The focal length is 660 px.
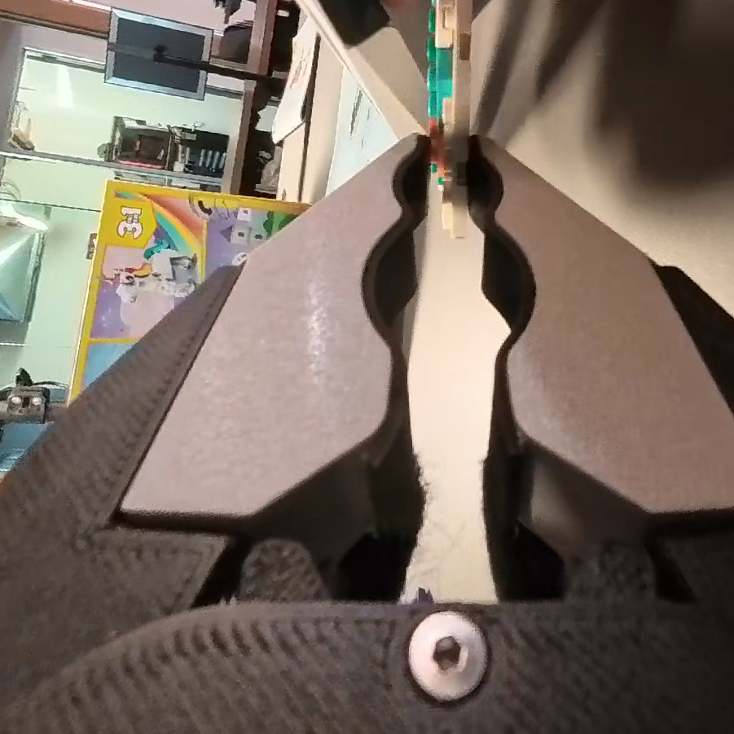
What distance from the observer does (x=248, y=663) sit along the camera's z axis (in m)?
0.058

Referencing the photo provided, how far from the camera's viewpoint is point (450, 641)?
5.8 centimetres

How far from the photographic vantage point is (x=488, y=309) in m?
0.201

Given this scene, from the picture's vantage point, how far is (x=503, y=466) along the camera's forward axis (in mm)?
187

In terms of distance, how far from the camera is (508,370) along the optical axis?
8.0 cm

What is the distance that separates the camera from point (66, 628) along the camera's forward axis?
0.217 ft
